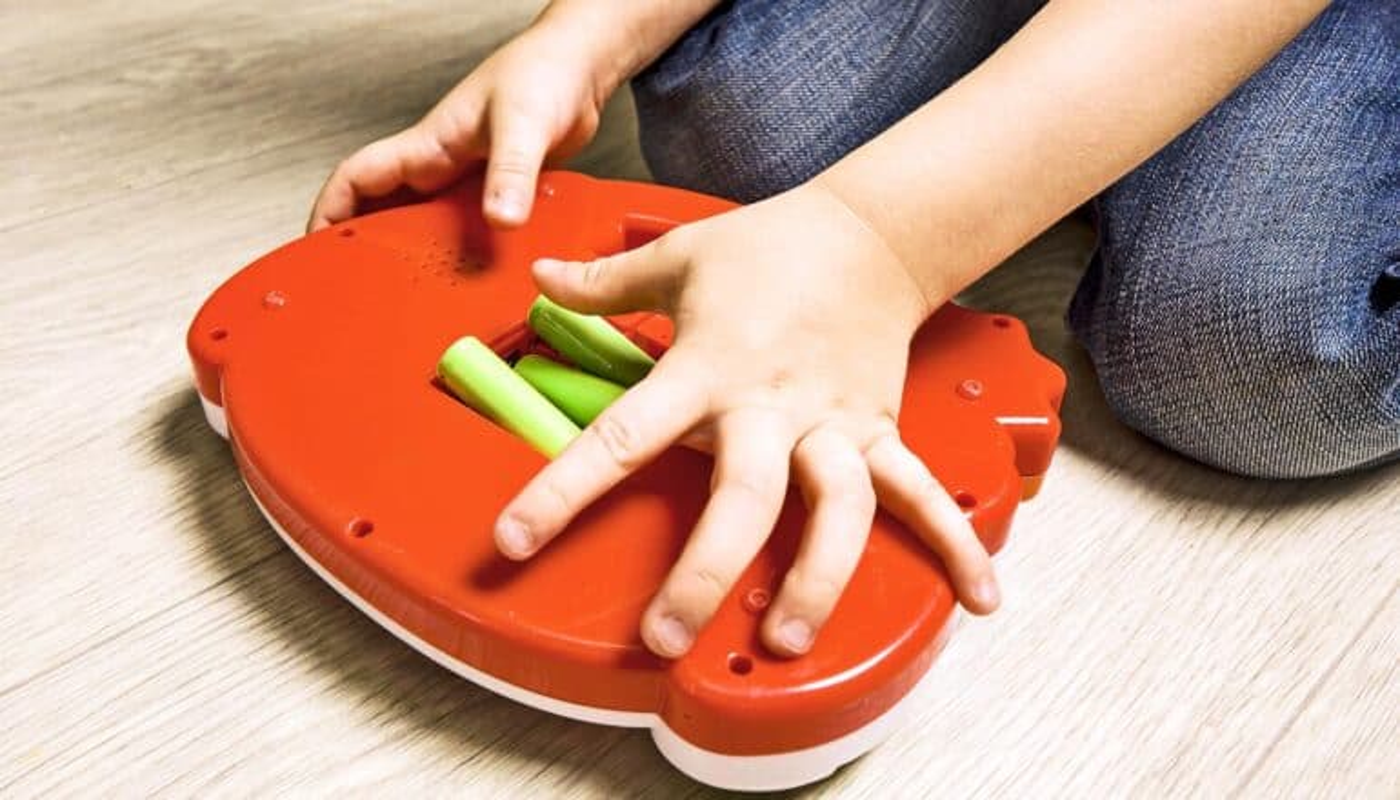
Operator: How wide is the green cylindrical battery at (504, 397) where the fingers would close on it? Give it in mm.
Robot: Approximately 14 mm.
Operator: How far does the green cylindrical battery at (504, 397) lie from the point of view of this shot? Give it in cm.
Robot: Approximately 53.8 cm.
